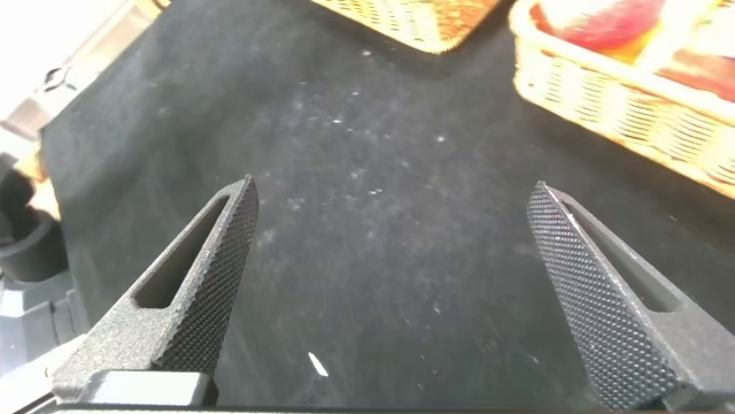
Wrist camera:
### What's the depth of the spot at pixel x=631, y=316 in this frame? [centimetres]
8.3cm

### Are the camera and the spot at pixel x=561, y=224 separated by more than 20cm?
no

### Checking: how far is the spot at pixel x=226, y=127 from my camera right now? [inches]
17.9in

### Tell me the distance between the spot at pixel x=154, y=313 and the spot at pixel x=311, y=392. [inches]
8.8in

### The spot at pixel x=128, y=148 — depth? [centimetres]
52.1cm

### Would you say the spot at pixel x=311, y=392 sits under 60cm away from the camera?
yes

